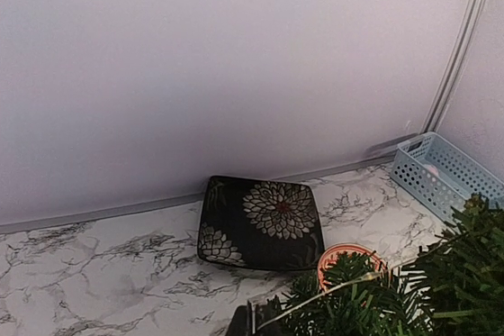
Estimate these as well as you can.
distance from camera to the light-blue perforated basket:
23.6 inches
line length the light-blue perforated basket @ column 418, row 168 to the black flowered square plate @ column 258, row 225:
15.1 inches
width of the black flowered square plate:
7.7 inches
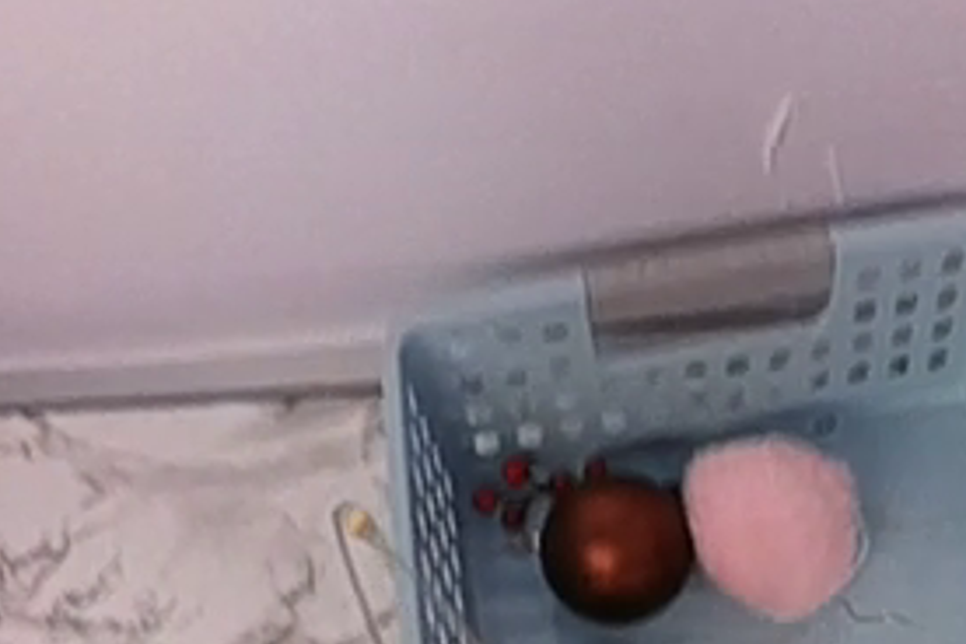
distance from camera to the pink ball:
14.2 inches
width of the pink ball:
2.1 inches
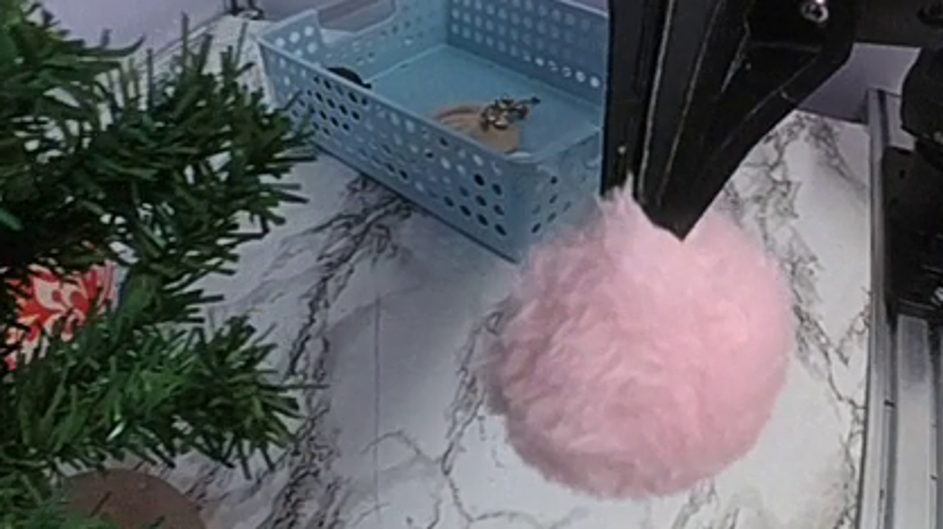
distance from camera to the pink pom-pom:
4.4 inches
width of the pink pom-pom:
1.8 inches
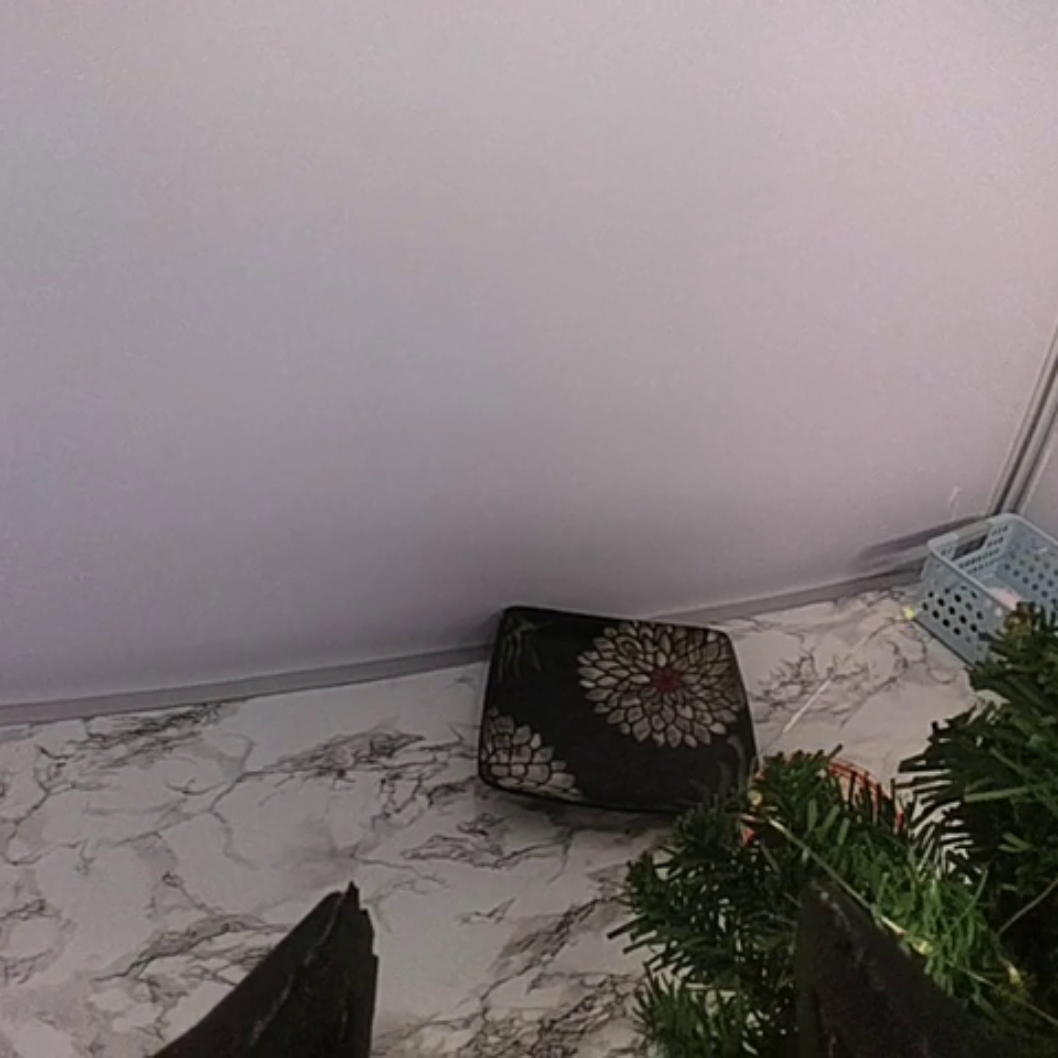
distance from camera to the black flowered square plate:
21.3 inches
